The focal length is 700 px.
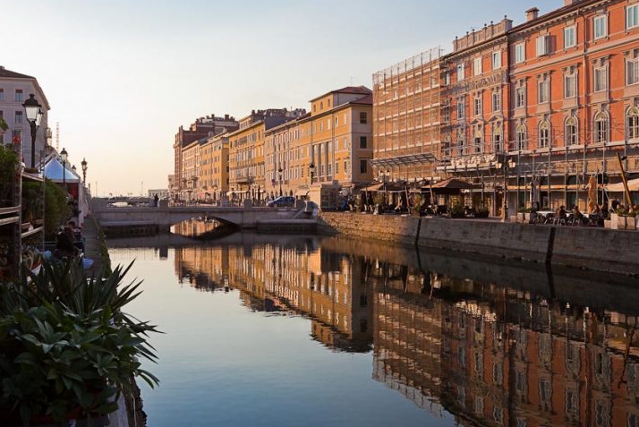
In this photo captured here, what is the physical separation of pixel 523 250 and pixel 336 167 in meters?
46.0

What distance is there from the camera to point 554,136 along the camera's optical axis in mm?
44124

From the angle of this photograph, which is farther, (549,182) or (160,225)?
(160,225)

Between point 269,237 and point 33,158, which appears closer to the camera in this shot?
point 33,158

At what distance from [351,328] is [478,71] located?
39114 millimetres

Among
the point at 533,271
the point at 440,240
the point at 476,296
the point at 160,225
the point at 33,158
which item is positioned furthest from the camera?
the point at 160,225

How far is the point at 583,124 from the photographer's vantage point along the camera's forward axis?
4193cm

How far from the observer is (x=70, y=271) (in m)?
6.36

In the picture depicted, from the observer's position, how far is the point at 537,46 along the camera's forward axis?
45.8 metres

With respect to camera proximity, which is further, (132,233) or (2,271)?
(132,233)

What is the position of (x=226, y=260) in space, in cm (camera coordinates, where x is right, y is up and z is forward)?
(-472, -242, 3526)

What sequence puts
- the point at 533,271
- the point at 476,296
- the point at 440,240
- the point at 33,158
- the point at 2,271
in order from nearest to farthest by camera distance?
the point at 2,271
the point at 33,158
the point at 476,296
the point at 533,271
the point at 440,240

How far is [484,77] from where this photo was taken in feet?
169

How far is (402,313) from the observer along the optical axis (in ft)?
64.5

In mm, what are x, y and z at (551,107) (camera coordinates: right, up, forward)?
(14440, 6571, 44492)

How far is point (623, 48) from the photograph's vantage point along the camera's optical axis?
39.1m

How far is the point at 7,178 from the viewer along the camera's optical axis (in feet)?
24.4

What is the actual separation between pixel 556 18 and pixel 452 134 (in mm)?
14164

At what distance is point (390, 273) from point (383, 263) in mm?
3984

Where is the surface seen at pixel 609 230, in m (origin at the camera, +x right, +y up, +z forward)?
(10.71, -0.64, 26.44)

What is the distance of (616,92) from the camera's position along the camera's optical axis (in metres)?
39.6

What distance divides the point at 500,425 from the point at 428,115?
51.3 m

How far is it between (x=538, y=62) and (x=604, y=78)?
608cm
